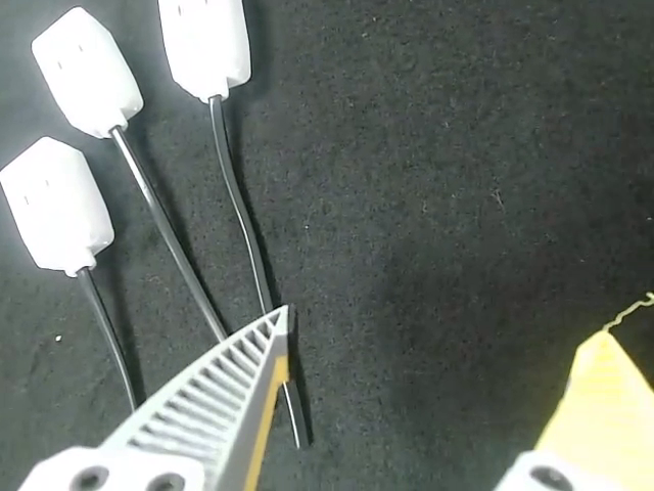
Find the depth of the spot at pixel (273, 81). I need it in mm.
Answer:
182 mm
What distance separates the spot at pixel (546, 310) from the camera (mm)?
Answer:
146 mm
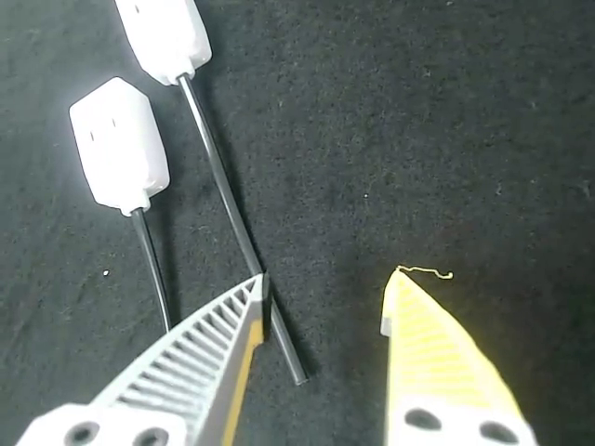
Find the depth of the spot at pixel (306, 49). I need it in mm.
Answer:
171 mm
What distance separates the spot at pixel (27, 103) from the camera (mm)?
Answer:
217 mm
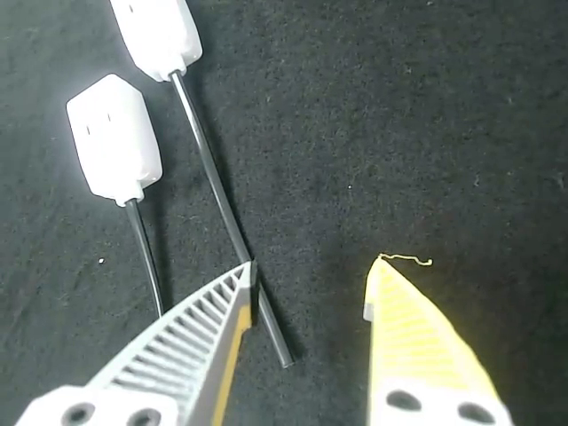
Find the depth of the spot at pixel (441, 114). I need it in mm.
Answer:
149 mm
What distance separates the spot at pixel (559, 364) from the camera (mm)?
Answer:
122 mm
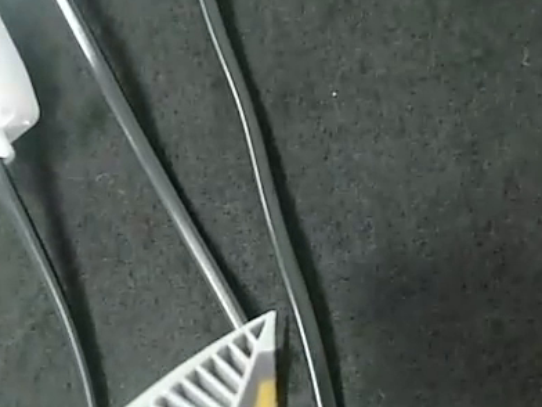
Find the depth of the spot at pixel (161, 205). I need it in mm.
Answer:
161 mm
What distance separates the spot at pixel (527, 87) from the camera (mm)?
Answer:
133 mm
